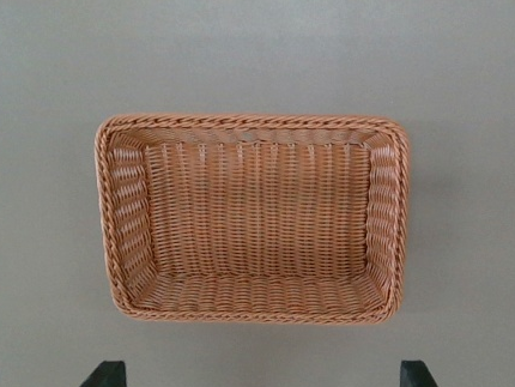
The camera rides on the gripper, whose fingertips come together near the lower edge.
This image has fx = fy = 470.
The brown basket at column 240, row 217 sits 57.7 cm from the camera.
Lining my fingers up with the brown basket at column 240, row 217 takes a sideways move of 5.7 cm left.
